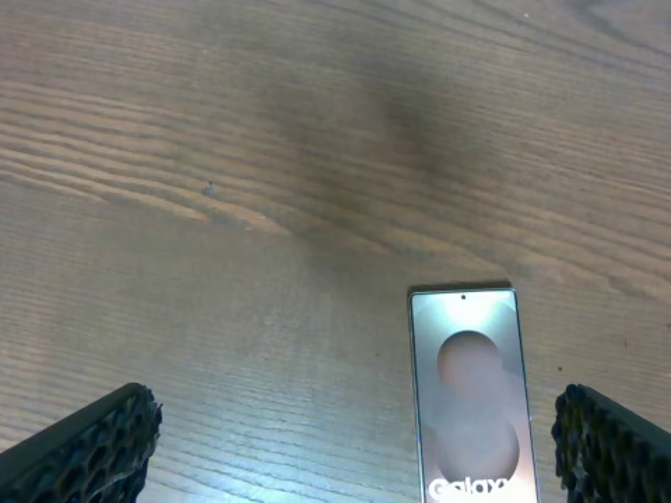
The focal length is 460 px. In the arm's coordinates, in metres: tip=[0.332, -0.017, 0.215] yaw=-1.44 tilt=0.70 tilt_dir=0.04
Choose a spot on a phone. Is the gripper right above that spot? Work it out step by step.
Phone: at (473, 411)
Spot straight below the gripper: (332, 378)
Gap right in the image ≈ 0.094 m
Gap up in the image ≈ -0.020 m
Image right, in the arm's axes = (cos(yaw), sin(yaw)) = (cos(-1.44), sin(-1.44)) = (0.130, -0.991)
Image up, in the arm's axes = (-sin(yaw), cos(yaw)) = (0.991, 0.130)
Move = gap right · image right + gap up · image up = 0.094 · (0.130, -0.991) + (-0.020) · (0.991, 0.130) = (-0.008, -0.096) m
Goal = tip + move = (0.332, -0.017) + (-0.008, -0.096) = (0.324, -0.113) m
Distance to move = √((-0.008)² + (-0.096)²) = 0.096 m
Lined up (within 0.02 m)? 0.096 ≥ 0.02, so no
